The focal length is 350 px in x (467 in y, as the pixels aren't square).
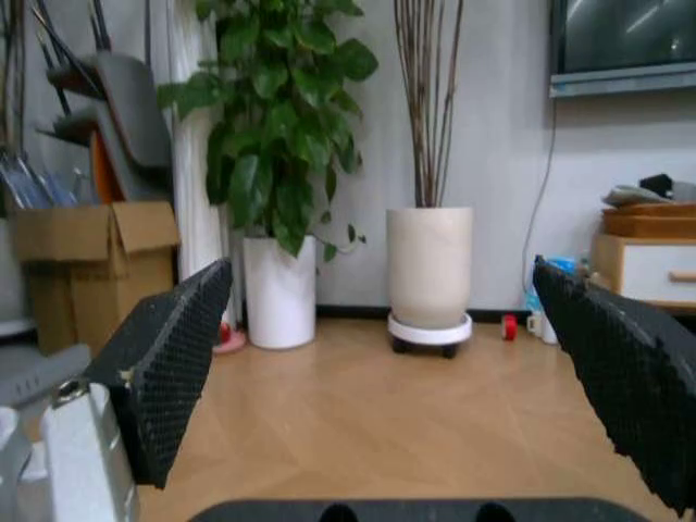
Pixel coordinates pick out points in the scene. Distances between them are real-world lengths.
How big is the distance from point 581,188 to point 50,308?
2.637 meters

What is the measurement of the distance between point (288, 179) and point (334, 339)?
65.5 centimetres

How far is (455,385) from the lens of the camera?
53.05 inches

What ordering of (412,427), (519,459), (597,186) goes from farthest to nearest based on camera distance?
(597,186)
(412,427)
(519,459)

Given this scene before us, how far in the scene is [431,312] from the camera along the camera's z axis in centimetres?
154.1

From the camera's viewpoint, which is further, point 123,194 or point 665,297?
point 123,194

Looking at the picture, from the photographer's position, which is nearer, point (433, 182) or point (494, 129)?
point (433, 182)

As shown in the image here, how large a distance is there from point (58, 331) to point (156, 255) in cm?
49.2

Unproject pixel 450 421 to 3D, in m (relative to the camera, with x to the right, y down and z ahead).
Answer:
(0.340, 0.381, 1.134)

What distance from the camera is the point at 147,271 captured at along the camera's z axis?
1691mm

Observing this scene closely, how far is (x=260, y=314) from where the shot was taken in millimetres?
1734

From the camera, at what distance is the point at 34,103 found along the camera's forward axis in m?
2.278

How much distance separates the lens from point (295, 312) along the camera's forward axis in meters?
1.743

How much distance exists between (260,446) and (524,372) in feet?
3.474

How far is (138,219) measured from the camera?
1.608 meters

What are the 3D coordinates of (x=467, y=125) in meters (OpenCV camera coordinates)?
(0.667, -0.566, 1.926)

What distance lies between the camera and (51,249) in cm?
152.1

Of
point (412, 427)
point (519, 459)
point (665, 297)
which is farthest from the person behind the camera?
point (665, 297)

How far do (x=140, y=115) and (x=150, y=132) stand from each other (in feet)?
0.254

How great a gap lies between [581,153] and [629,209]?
1.126 ft

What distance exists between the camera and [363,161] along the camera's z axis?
2079mm

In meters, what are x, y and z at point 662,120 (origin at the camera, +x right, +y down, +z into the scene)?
(1.561, -0.529, 1.718)

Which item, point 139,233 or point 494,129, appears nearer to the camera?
point 139,233
